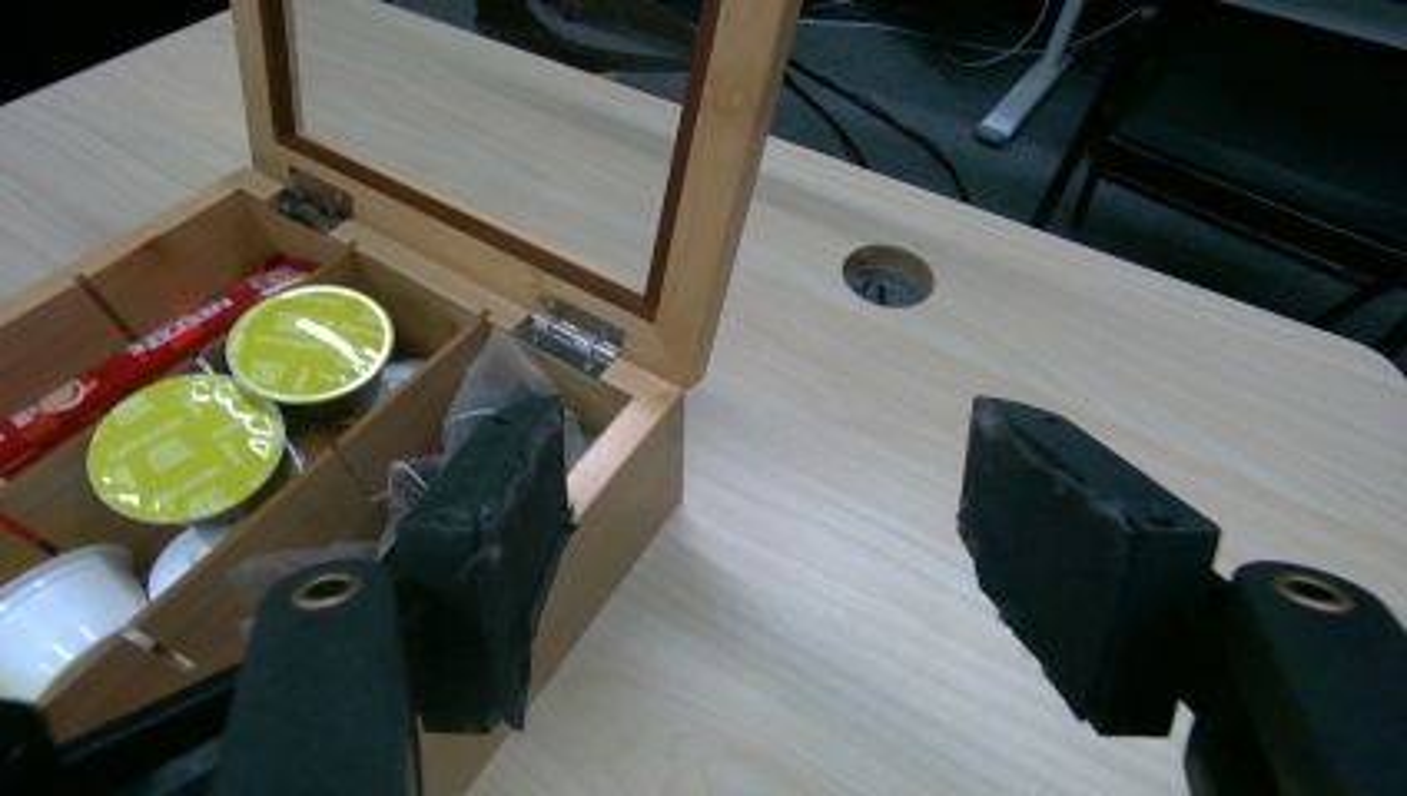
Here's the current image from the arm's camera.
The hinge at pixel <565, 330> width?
1.9 centimeters, roughly.
